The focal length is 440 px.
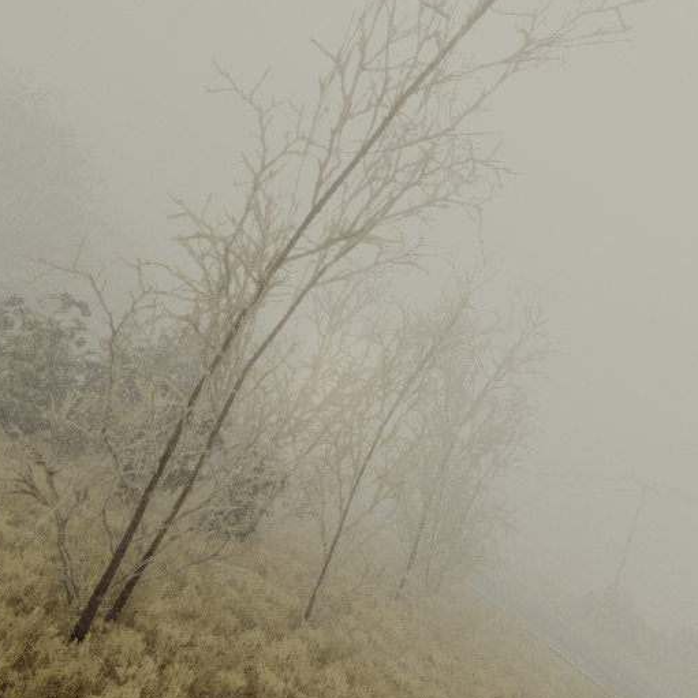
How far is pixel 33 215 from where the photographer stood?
32.2 metres

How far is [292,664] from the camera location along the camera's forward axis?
26.0 ft

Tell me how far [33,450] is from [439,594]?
687 inches

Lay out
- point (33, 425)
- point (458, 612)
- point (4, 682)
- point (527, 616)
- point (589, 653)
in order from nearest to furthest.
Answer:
point (4, 682), point (33, 425), point (458, 612), point (589, 653), point (527, 616)

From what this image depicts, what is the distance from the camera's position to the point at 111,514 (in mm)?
11437

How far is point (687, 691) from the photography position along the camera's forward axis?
22385 millimetres

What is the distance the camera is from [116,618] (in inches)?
310

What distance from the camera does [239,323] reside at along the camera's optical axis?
674 cm

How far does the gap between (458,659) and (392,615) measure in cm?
240

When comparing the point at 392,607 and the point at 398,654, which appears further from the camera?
the point at 392,607

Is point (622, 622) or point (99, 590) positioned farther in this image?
point (622, 622)

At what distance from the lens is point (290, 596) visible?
10650 mm

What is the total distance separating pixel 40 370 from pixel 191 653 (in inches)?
429

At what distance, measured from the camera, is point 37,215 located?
3226 cm

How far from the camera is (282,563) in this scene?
1364cm

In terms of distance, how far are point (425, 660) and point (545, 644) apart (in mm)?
9745

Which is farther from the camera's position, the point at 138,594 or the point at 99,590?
the point at 138,594

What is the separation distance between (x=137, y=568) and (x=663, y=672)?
107ft

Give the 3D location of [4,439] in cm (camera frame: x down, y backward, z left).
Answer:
(268, -1346, 1004)

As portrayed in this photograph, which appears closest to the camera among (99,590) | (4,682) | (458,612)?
(4,682)

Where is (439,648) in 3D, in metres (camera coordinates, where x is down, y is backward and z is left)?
(8.82, -12.55, -2.71)
